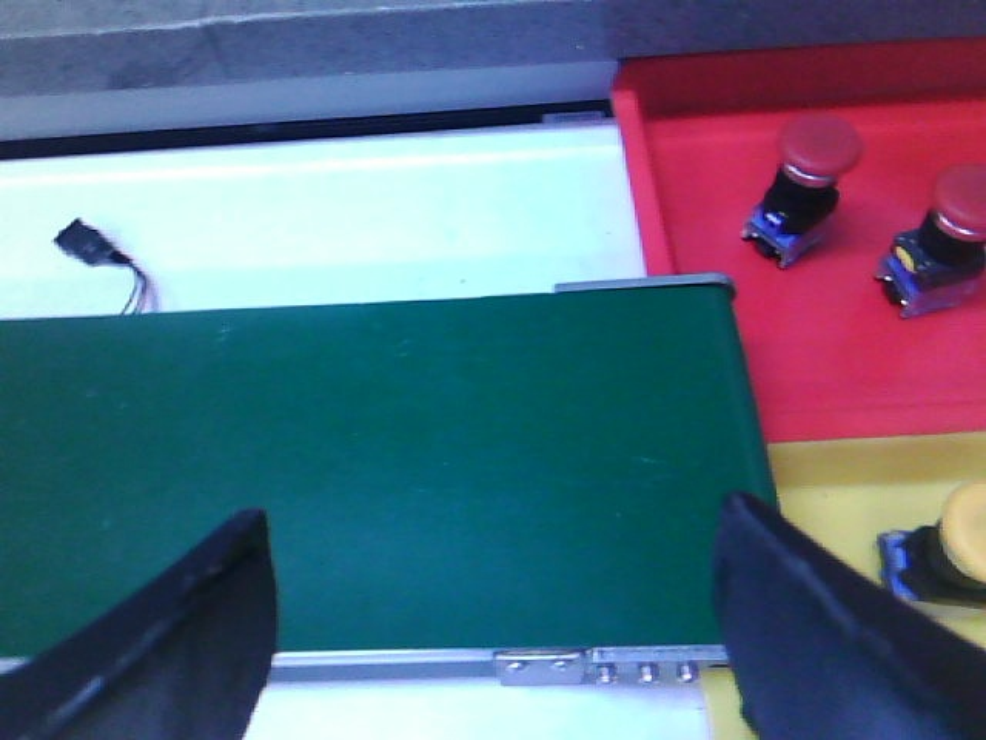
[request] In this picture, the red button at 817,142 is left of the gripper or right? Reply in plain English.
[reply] Right!
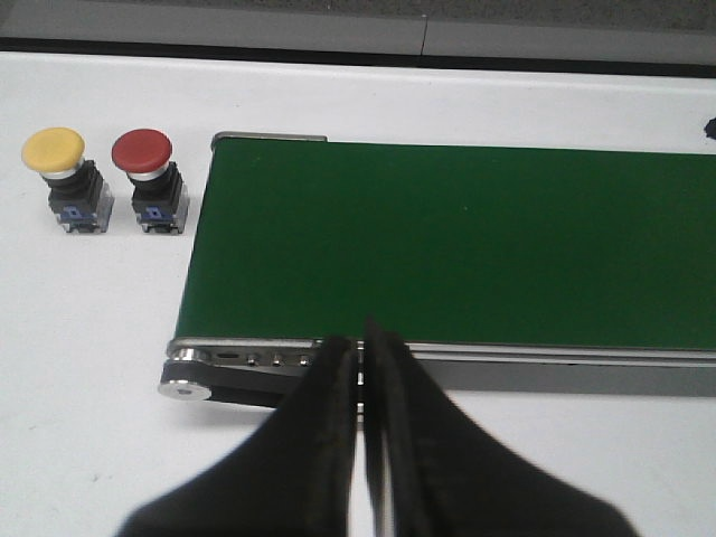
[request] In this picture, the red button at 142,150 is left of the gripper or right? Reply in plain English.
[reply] Left!
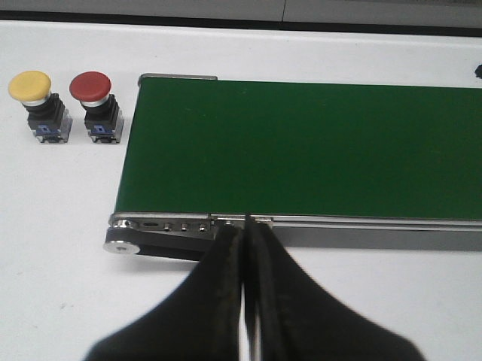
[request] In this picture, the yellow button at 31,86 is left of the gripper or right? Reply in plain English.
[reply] Left!
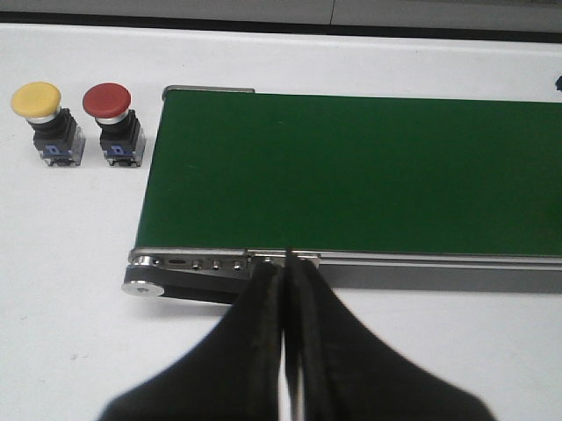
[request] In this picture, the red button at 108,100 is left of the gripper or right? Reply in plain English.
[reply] Left!
